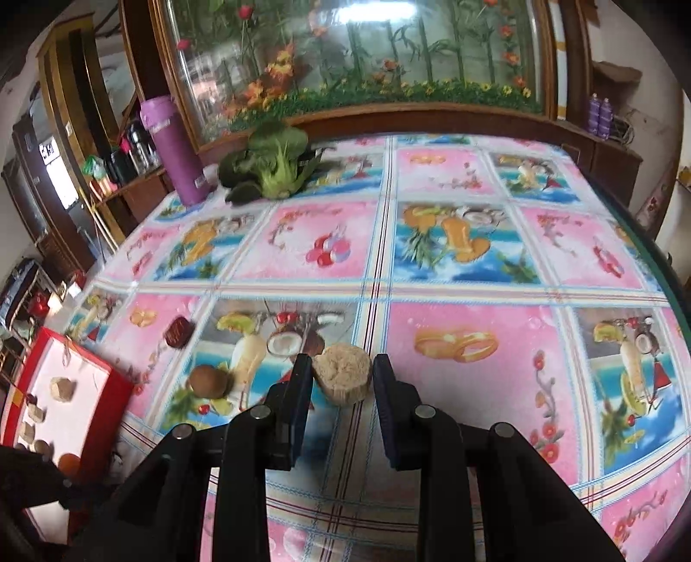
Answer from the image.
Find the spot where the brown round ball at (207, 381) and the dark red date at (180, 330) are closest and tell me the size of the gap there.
~4.8 cm.
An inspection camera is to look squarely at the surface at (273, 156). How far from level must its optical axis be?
~25 deg.
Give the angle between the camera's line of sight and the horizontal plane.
~44 deg.
